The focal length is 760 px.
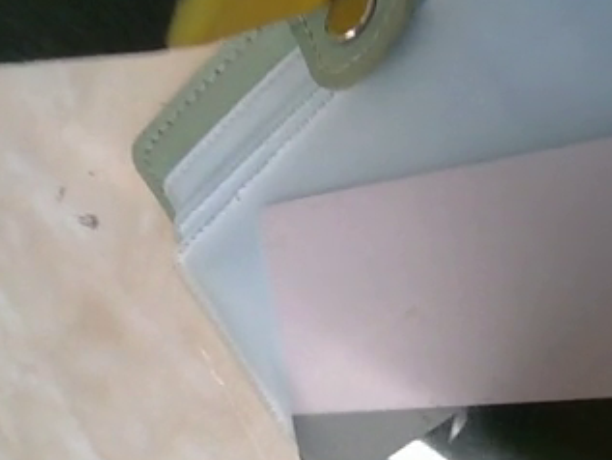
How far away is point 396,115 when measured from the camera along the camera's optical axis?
0.125 m

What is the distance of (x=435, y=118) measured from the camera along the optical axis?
0.400 ft

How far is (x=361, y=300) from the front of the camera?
0.129 metres

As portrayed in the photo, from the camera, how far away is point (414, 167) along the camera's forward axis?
12.5cm

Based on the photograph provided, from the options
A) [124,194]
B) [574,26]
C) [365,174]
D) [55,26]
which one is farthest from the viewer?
[124,194]

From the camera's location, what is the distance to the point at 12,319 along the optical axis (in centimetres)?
18.7

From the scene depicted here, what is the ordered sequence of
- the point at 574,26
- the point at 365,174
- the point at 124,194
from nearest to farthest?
the point at 574,26 < the point at 365,174 < the point at 124,194

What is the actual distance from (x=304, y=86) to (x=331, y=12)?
0.056ft

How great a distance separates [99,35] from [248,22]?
0.021 m

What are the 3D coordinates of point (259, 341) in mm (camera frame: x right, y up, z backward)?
(-8, -21, -145)

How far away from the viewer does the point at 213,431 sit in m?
0.159

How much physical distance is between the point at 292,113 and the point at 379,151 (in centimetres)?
1.8

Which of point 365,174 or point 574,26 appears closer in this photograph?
point 574,26

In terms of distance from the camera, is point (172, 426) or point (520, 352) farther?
point (172, 426)

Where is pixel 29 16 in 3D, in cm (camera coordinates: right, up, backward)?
(-2.9, 2.3, -8.4)

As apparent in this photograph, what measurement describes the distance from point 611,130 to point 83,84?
0.107 meters

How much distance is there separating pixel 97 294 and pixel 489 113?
0.097m

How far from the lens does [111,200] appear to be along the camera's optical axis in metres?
0.164

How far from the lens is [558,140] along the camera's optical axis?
0.112 metres

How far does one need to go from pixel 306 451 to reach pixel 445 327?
0.038 m

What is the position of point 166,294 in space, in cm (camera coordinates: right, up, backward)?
(-2.8, -1.3, -16.0)

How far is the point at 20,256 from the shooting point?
0.597 feet

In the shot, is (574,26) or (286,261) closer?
(574,26)
